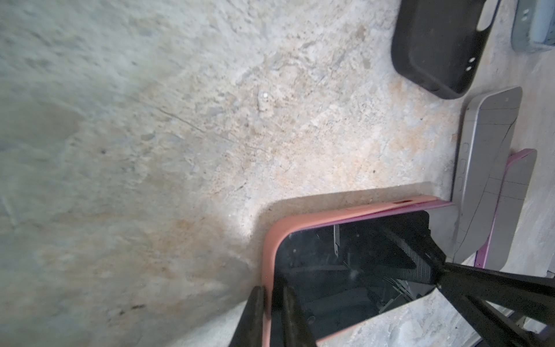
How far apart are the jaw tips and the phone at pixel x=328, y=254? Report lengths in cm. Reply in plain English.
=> The fingertips are 3.7 cm from the phone at pixel x=328, y=254.
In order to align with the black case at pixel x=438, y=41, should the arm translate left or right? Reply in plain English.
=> The black case at pixel x=438, y=41? right.
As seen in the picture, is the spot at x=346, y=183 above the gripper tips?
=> Yes.
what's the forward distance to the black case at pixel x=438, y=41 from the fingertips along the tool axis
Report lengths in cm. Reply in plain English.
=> About 7.8 cm.
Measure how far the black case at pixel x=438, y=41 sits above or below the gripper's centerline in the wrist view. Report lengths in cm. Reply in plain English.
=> Estimate: 10.8 cm up.
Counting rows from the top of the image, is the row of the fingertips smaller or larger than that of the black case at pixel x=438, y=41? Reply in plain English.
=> The row number is larger for the fingertips.
